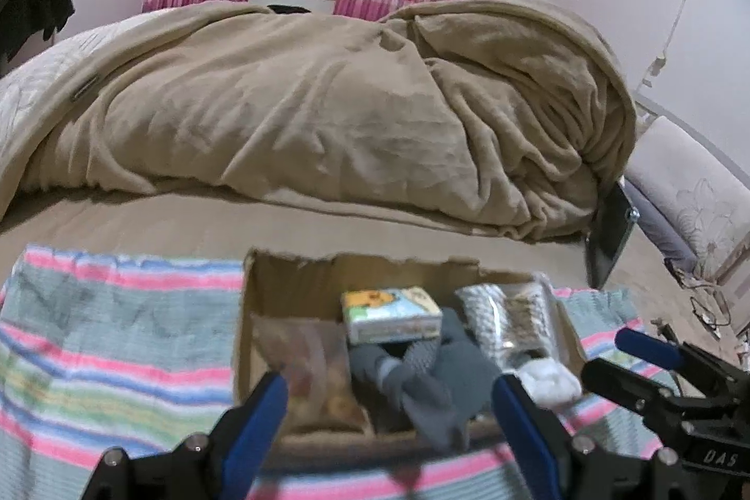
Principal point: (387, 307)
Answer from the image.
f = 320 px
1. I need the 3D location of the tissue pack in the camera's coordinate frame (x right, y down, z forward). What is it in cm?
0.2, 1.3, 21.0
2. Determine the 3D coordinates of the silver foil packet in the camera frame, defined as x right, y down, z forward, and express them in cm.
9.6, 1.8, 23.7
